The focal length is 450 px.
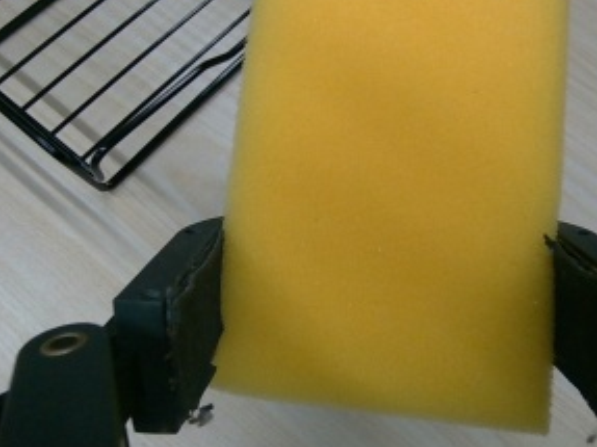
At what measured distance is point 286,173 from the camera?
9.2cm

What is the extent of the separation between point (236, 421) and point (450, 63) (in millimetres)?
165

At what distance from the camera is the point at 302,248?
0.091 meters

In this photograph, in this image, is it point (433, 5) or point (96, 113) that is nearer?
point (433, 5)

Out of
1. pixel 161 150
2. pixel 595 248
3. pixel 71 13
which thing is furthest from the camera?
pixel 71 13

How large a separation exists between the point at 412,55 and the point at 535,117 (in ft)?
0.090

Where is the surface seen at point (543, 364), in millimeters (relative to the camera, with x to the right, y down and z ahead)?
(48, 28, 84)

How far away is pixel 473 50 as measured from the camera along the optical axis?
87 mm

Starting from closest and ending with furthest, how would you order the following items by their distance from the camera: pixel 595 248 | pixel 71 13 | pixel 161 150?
pixel 595 248 → pixel 161 150 → pixel 71 13

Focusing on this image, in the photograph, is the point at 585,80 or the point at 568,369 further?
the point at 585,80

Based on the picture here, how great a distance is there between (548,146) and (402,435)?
0.481 ft

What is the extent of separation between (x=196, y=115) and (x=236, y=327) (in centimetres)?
16.5

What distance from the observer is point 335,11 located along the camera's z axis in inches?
3.59

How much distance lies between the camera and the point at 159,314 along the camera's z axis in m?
0.068

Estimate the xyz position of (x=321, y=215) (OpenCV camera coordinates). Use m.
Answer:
(0.005, -0.002, 0.090)

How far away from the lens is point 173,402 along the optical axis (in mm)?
72

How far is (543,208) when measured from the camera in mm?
85

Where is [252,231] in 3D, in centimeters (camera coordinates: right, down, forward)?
(-0.9, 0.2, 9.3)

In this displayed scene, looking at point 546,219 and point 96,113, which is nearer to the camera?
point 546,219

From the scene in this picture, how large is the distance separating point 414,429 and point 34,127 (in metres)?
0.199

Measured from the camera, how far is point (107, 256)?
0.215 m

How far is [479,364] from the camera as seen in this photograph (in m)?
0.085

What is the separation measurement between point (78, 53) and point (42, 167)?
6.6 cm
